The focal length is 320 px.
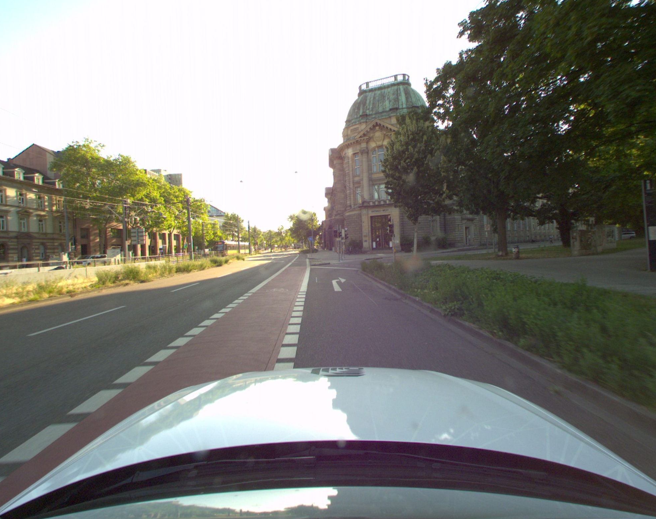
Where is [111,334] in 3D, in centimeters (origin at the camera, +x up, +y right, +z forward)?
(-140, -412, 628)

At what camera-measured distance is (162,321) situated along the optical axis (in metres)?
7.22

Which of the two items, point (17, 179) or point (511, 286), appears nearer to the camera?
point (511, 286)

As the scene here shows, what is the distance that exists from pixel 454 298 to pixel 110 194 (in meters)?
57.2

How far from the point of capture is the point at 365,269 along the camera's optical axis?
711 inches

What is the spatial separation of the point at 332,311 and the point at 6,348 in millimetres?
5889

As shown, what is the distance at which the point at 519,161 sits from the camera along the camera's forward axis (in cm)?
1212

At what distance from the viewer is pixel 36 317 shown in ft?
26.6

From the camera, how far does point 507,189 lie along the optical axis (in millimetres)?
12666

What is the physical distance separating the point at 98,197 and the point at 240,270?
1565 inches

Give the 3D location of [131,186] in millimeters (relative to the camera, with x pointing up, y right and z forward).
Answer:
(12084, -32951, 54215)

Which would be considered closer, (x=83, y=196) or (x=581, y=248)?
(x=581, y=248)

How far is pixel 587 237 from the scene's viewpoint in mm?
17973

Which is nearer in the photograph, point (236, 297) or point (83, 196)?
point (236, 297)

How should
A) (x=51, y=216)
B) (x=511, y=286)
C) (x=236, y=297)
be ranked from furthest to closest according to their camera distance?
(x=51, y=216) > (x=236, y=297) > (x=511, y=286)

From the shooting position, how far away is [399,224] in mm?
45320

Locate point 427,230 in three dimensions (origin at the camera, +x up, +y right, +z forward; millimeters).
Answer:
(4161, 14571, 46261)

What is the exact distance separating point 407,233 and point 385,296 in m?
37.7

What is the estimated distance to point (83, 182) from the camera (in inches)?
2013

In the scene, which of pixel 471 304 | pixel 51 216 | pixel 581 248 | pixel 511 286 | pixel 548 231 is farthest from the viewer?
pixel 548 231

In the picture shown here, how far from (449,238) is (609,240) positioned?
2861cm

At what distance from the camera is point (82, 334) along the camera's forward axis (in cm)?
631

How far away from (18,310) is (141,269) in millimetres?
7858
